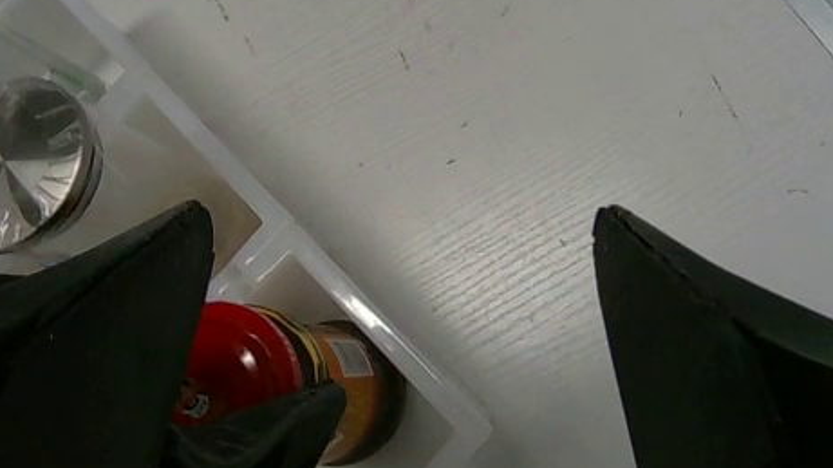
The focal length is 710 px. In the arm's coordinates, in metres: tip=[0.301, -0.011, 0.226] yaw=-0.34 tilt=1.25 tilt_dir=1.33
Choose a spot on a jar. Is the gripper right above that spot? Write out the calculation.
Jar: pixel (367, 405)
Spot straight below the gripper: (546, 324)
Error right in the image ≈ -0.066 m
Error up in the image ≈ -0.038 m
Image right, in the arm's axes = (cos(yaw), sin(yaw)) = (cos(-0.34), sin(-0.34)) = (0.943, -0.333)
Image up, in the arm's axes = (-sin(yaw), cos(yaw)) = (0.333, 0.943)
Move = error right * image right + error up * image up = -0.066 * (0.943, -0.333) + (-0.038) * (0.333, 0.943) = (-0.075, -0.014) m
Target = tip + move = (0.301, -0.011) + (-0.075, -0.014) = (0.226, -0.025) m
Distance to move = sqrt((-0.075)^2 + (-0.014)^2) = 0.076 m
Lined up (within 0.02 m)? 0.076 >= 0.02, so no
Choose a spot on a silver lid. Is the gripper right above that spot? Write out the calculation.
Silver lid: pixel (26, 150)
Spot straight below the gripper: (546, 324)
Error right in the image ≈ -0.168 m
Error up in the image ≈ 0.050 m
Image right, in the arm's axes = (cos(yaw), sin(yaw)) = (cos(-0.34), sin(-0.34)) = (0.943, -0.333)
Image up, in the arm's axes = (-sin(yaw), cos(yaw)) = (0.333, 0.943)
Move = error right * image right + error up * image up = -0.168 * (0.943, -0.333) + 0.050 * (0.333, 0.943) = (-0.142, 0.103) m
Target = tip + move = (0.301, -0.011) + (-0.142, 0.103) = (0.159, 0.092) m
Distance to move = sqrt((-0.142)^2 + 0.103^2) = 0.175 m
Lined up (within 0.02 m)? 0.175 >= 0.02, so no
